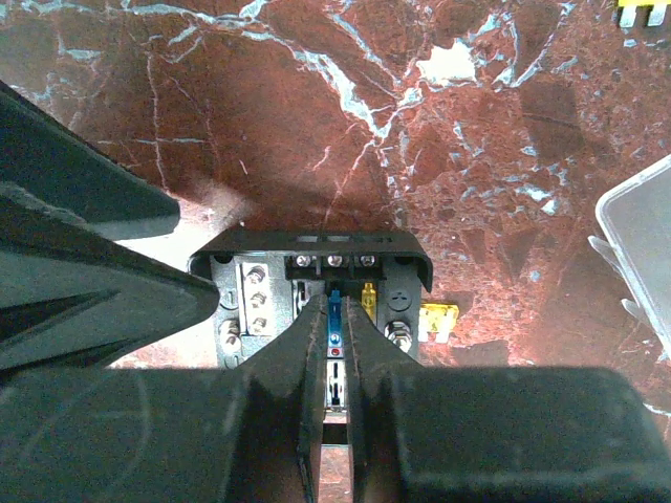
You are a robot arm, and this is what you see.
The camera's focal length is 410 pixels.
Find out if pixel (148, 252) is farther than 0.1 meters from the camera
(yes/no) Yes
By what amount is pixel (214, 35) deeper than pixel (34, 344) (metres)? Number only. 0.058
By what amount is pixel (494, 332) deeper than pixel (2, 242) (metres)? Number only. 0.111
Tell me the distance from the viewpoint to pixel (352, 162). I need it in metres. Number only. 0.165
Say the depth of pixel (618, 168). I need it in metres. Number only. 0.162
